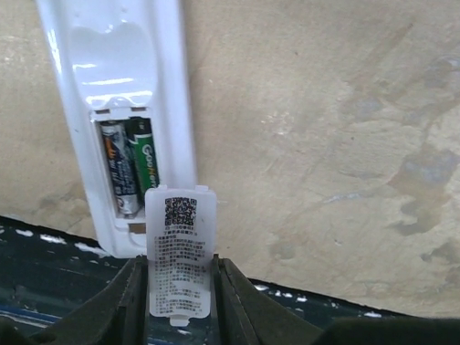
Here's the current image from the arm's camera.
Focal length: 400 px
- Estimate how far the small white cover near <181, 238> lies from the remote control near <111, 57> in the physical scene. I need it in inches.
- 2.6 inches
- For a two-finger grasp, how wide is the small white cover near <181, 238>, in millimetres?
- 24 millimetres
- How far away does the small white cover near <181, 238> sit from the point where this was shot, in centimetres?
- 14.0 centimetres
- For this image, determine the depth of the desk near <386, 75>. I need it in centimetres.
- 15.4 centimetres
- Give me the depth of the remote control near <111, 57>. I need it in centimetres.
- 13.6 centimetres
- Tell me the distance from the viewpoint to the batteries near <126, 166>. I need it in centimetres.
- 16.1 centimetres
